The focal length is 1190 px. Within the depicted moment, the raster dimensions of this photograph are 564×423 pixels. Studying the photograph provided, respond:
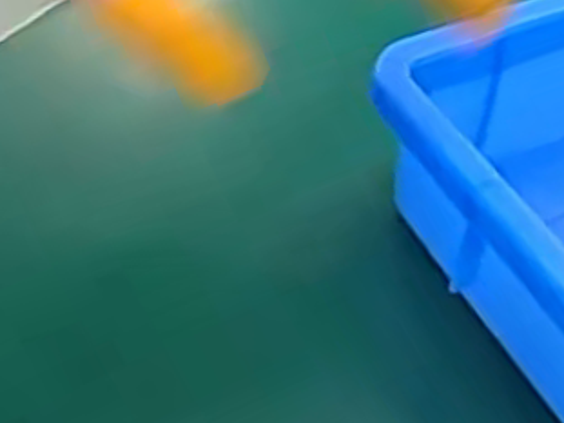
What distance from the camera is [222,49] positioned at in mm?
323

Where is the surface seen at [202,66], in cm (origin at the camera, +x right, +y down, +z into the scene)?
(-2.2, -4.0, 32.6)

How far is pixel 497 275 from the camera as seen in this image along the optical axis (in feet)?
1.143

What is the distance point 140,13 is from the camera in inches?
12.55

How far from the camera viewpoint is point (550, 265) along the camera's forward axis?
31.9 cm

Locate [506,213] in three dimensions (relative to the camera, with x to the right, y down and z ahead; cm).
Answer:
(6.1, 0.0, 33.0)

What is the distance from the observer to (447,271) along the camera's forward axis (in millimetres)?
389

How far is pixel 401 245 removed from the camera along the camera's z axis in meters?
0.404

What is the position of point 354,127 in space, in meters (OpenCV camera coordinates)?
(0.025, -0.029, 0.413)

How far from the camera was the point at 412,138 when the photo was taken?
359 millimetres

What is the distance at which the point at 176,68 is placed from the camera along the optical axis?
32.9 cm

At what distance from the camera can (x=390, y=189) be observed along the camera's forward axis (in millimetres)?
408
